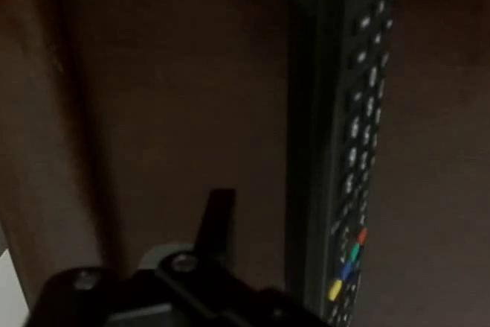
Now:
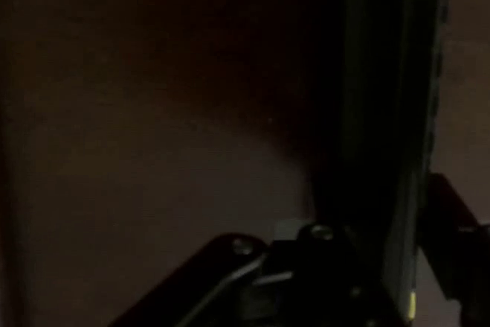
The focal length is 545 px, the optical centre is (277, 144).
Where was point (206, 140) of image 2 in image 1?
[244, 141]
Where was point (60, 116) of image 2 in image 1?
[133, 118]
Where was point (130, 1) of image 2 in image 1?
[177, 34]
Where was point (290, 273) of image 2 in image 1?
on the gripper
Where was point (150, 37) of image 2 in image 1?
[194, 61]
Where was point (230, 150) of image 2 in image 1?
[264, 149]
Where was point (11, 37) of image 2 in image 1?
[95, 60]
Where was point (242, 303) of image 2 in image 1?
on the gripper
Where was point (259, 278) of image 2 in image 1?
on the gripper
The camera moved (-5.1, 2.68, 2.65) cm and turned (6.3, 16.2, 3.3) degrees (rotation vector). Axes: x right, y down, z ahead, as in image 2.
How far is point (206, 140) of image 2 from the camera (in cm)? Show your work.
In image 1: (244, 141)
Lens distortion: small
With the camera's turn undone = (244, 141) rotated by (-6.3, -16.2, -3.3) degrees = (83, 210)
Parallax in x = 83 - 206 = -123 px
Pixels from centre = 83 - 277 = -194 px
Depth = (focal length * move right - pixels from centre * move ahead) / parallax = (545 * (-5.1) - (-194) * 2.65) / (-123) = (-2779.5 - (-514.1)) / (-123) = -2265.4 / (-123) = 18.4 cm
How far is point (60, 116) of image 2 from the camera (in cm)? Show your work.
In image 1: (133, 118)
Lens distortion: small
With the camera's turn undone = (133, 118) rotated by (-6.3, -16.2, -3.3) degrees = (-51, 193)
Parallax in x = -51 - 60 = -111 px
Pixels from centre = -51 - 277 = -328 px
Depth = (focal length * move right - pixels from centre * move ahead) / parallax = (545 * (-5.1) - (-328) * 2.65) / (-111) = (-2779.5 - (-869.2)) / (-111) = -1910.3 / (-111) = 17.2 cm
